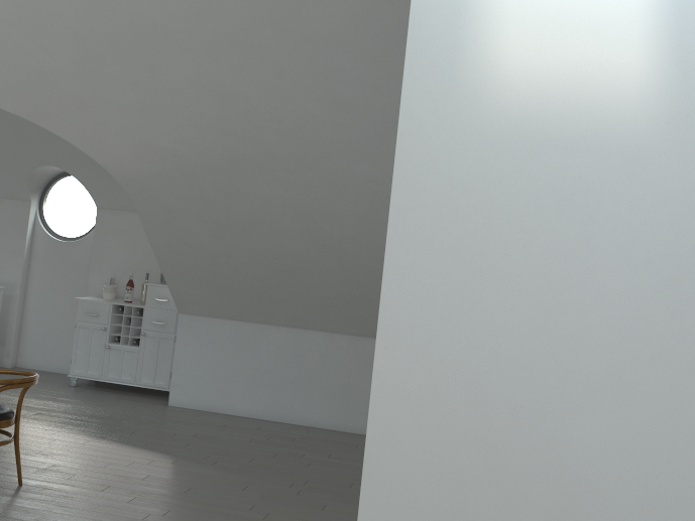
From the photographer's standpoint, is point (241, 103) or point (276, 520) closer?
point (276, 520)

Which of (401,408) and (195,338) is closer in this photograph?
(401,408)

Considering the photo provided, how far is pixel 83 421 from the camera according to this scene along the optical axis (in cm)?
782

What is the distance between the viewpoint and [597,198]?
3249 millimetres

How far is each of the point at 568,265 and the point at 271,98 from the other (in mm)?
3433

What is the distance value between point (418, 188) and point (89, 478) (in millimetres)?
3859

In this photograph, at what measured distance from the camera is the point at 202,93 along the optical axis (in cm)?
631

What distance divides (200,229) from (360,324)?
1.80 metres

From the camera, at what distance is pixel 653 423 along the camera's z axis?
321 centimetres

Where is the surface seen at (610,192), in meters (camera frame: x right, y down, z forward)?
(0.95, -0.25, 3.24)

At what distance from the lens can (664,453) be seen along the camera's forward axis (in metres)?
3.21

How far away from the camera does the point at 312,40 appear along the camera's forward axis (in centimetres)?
571

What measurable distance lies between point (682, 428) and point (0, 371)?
14.4 ft

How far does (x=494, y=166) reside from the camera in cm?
332

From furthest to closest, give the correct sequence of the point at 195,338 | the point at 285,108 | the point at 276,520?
the point at 195,338, the point at 285,108, the point at 276,520

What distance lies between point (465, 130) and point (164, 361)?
6.45 m

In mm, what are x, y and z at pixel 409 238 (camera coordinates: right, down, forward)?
(232, -85, 3376)

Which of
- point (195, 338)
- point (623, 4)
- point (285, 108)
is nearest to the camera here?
point (623, 4)

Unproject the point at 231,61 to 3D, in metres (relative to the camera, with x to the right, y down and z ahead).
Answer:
(-0.79, -1.35, 6.00)

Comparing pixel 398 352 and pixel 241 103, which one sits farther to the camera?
pixel 241 103

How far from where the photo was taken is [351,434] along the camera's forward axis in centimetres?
851

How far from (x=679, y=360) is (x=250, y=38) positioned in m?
3.65

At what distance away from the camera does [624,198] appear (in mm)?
3232
